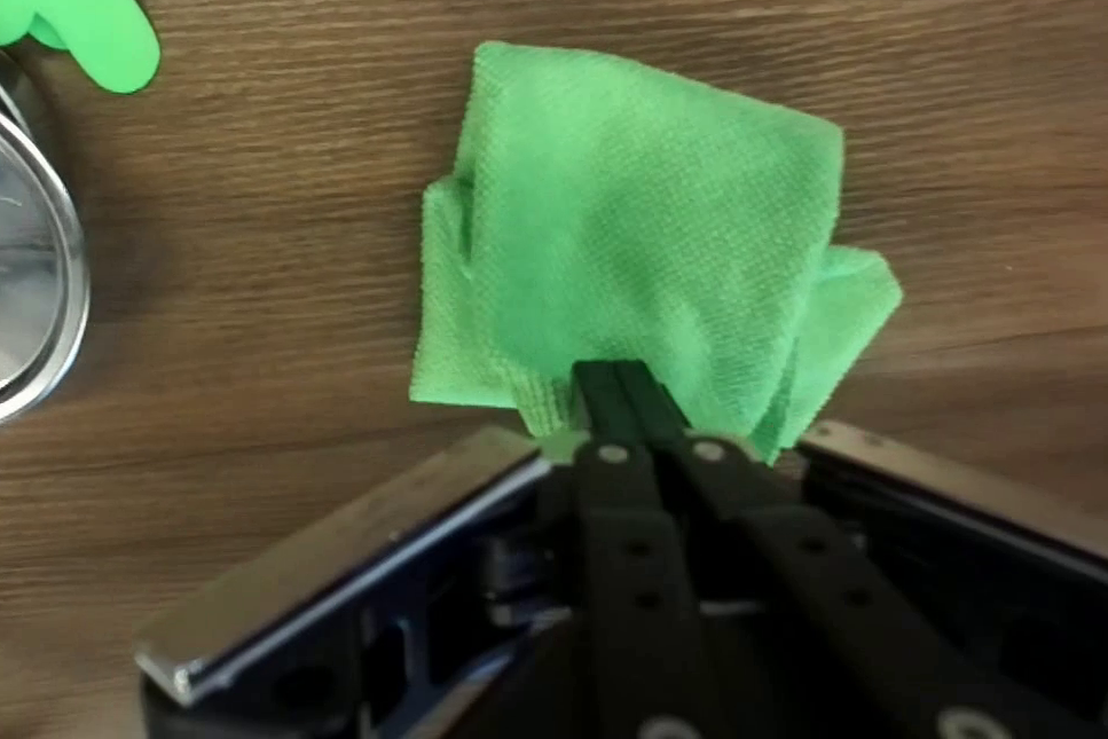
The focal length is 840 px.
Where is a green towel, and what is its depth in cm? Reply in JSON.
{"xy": [630, 213], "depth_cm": 20.8}
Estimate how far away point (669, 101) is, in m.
0.201
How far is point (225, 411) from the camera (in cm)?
27.7
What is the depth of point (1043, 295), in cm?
25.6
